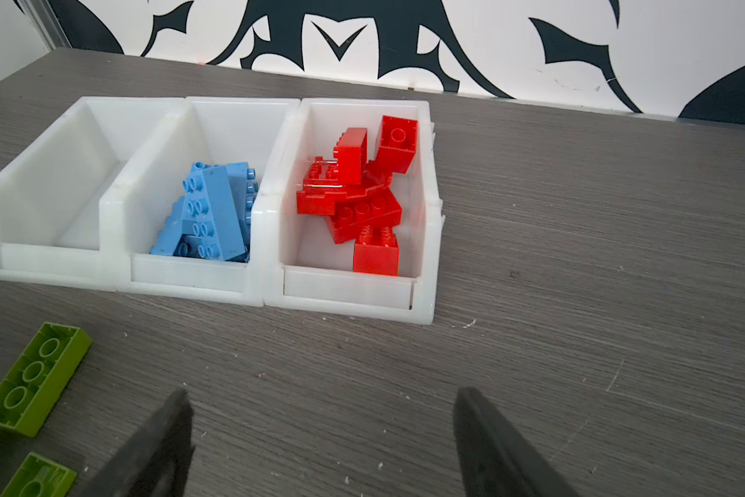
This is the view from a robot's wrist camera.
Prompt: To put the lime green brick located at (26, 394) where the light blue lego located at (206, 185) is, should it go right or left in the photo?
A. left
B. right
Response: B

Prompt: Which way does the light blue lego located at (206, 185) have to go in the picture to reach the lime green brick located at (26, 394)? Up or down?
A. up
B. down
Response: B

